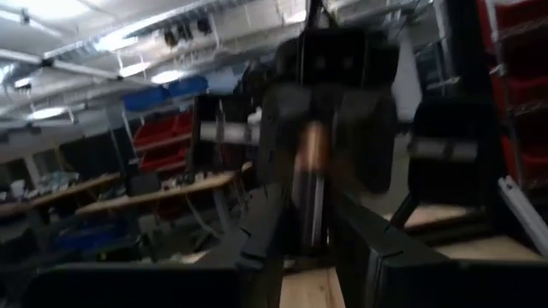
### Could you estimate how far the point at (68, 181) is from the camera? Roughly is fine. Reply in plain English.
Roughly 3.4 meters.

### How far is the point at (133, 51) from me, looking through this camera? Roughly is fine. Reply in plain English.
Approximately 4.2 meters.

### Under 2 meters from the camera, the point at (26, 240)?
nope

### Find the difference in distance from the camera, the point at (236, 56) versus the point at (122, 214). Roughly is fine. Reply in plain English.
0.9 meters more distance.

